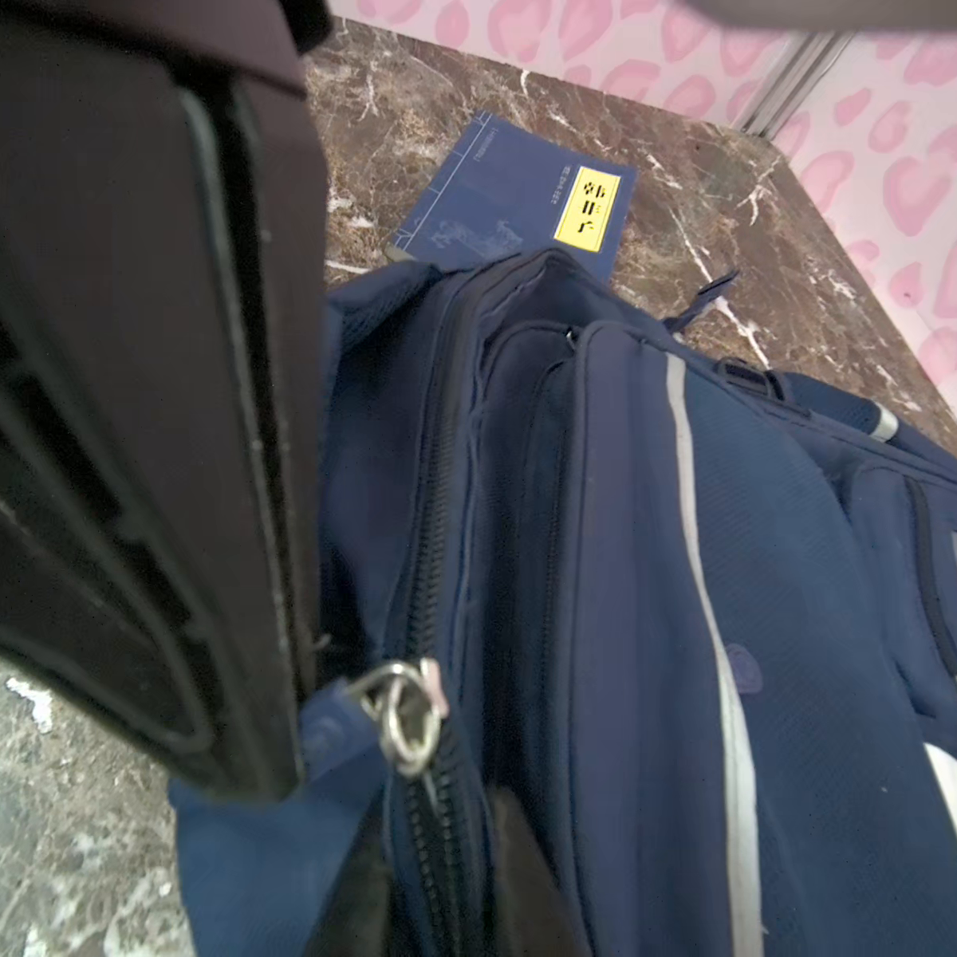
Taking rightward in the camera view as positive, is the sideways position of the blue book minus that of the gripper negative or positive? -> positive
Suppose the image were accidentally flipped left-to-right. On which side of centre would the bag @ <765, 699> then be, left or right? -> left
